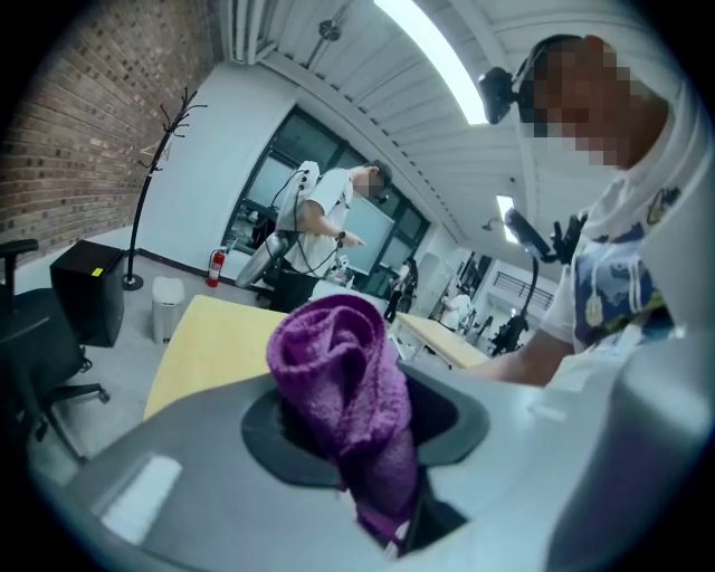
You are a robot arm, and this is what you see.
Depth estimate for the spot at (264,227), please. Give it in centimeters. 218.1 centimeters
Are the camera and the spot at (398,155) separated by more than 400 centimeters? no
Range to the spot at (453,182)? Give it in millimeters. 2328 millimeters
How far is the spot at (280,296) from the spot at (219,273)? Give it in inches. 56.1 inches
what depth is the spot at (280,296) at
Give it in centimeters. 91.7 centimeters
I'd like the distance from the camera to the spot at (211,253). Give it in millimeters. 1671 millimeters
